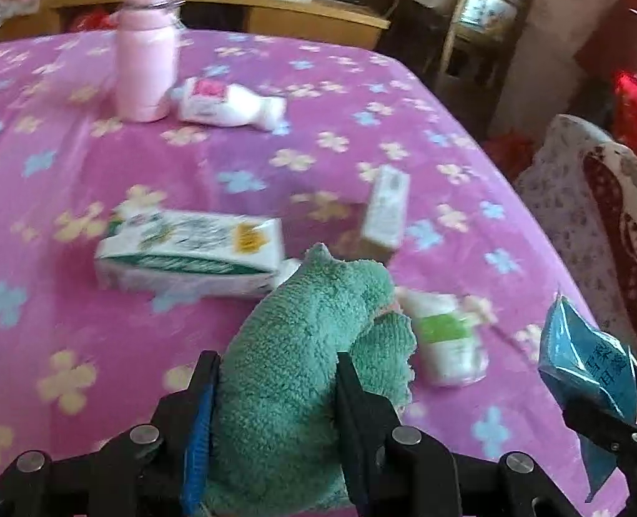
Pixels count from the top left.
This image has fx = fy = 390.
(1) Camera-to-small upright box located at (x=386, y=214) range (cm)?
Solution: 28.8
(2) I want to know how far the white-green wrapped packet located at (x=448, y=346) is from the camera. Give it in cm.
Solution: 26.3
(3) Distance of the pink flask located at (x=145, y=52) from camera < 10 centimetres?
Solution: Nope
(4) By how much does the camera's distance to the green-white carton located at (x=190, y=252) exceed its distance to the green towel located at (x=304, y=364) (cm)?
Solution: 12.5
(5) What's the depth of the white bottle located at (x=230, y=105) in this frame (cm)?
Solution: 37.1
(6) I need to know which is nearer the camera, the spot at pixel (x=512, y=242) or the spot at pixel (x=143, y=87).
Solution: spot at pixel (x=143, y=87)
(7) Camera distance of the spot at pixel (x=102, y=90) (cm)?
Solution: 40.4
